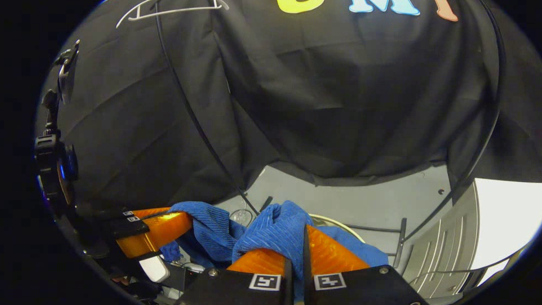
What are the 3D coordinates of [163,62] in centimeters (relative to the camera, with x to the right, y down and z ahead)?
(-59.2, -51.6, 68.8)

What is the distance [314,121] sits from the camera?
878 mm

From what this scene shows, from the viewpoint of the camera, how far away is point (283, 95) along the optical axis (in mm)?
855

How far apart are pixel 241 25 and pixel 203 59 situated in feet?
1.021

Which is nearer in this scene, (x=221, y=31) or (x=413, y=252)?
(x=413, y=252)

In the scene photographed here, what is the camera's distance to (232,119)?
1115 millimetres

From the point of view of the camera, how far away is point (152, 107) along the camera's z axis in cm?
72.5

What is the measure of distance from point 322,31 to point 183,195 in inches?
48.53

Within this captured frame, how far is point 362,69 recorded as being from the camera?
24.55 inches

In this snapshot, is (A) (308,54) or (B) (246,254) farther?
(A) (308,54)

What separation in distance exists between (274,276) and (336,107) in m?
0.846

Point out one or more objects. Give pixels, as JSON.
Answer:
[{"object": "black rack posts", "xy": [191, 110]}, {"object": "white hangers", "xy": [175, 1]}]

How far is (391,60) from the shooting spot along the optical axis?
54.5cm

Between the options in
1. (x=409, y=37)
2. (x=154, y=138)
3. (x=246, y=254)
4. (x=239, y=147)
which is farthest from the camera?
(x=239, y=147)

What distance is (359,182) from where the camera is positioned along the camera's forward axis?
103.2 centimetres

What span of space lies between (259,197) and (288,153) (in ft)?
1.470

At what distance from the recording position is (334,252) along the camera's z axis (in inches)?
3.81

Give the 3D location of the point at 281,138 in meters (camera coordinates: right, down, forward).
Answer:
(0.061, -0.094, 1.034)
